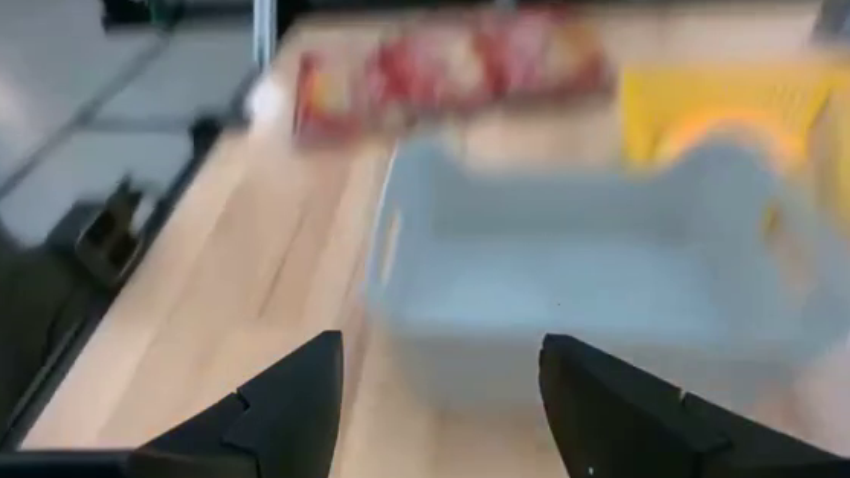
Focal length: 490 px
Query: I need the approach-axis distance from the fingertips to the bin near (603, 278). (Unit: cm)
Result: About 18.3 cm along the axis.
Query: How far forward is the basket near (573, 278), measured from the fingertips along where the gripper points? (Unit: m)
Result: I'd say 0.186 m.
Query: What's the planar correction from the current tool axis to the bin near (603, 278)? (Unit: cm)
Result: Move the gripper 11.9 cm right and 5.8 cm down.
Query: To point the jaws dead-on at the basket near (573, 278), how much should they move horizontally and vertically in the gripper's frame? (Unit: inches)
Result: Shift 4.0 in right and 2.3 in down.
